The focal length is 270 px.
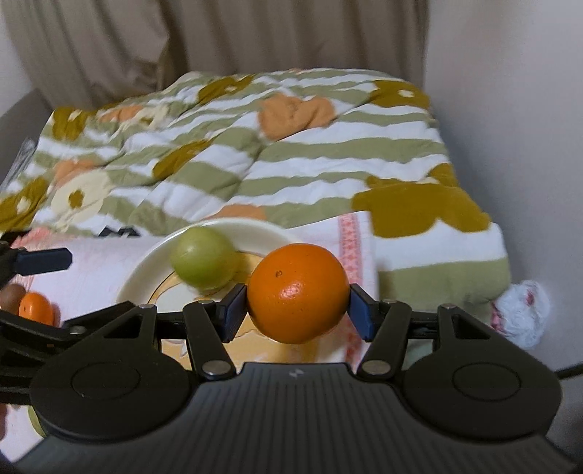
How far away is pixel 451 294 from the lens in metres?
0.32

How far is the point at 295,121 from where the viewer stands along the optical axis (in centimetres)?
71.0

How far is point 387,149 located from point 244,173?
34.2 cm

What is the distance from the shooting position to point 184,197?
54.3 cm

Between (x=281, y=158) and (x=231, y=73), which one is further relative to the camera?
(x=231, y=73)

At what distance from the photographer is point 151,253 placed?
0.23 m

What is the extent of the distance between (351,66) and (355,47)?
0.334ft

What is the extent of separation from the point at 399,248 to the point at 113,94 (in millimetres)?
1497

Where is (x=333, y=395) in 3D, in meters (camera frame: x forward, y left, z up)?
(0.048, -0.008, -0.035)

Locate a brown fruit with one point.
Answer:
(11, 295)

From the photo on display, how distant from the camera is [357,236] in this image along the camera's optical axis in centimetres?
26.2

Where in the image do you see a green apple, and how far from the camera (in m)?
(204, 257), 0.204 m

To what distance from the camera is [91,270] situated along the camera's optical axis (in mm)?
267

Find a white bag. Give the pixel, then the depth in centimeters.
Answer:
[521, 313], 39.2 centimeters

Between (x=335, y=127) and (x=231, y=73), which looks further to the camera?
(x=231, y=73)

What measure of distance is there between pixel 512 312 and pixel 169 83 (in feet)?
5.12

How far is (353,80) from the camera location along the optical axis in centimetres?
87.0

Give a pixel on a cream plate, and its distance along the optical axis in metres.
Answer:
(145,265), 0.227 metres

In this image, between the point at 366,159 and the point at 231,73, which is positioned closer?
the point at 366,159

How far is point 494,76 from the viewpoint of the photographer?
18.89 inches

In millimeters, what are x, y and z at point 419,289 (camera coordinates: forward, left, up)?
(333, -168, -87)
